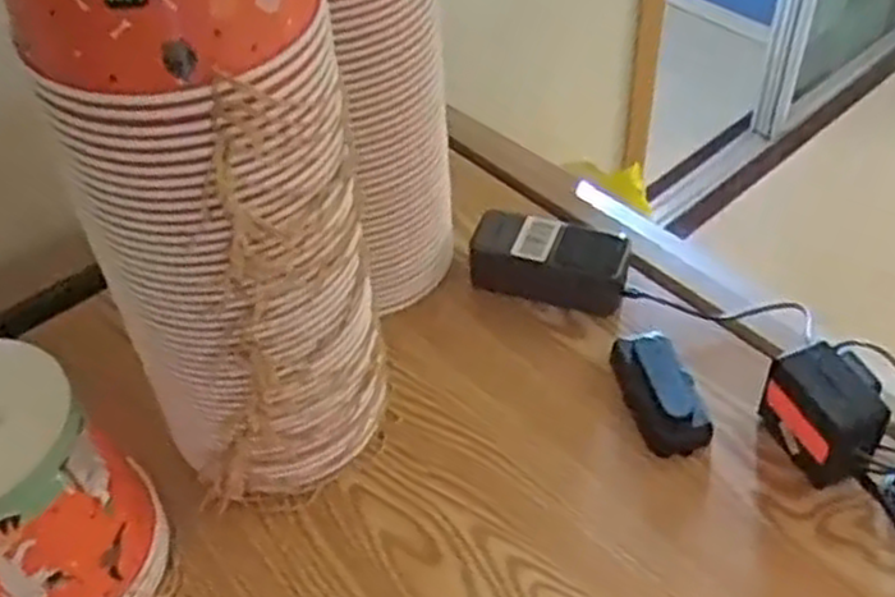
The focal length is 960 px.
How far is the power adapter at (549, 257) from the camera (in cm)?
82.3
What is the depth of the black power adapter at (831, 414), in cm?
68.4
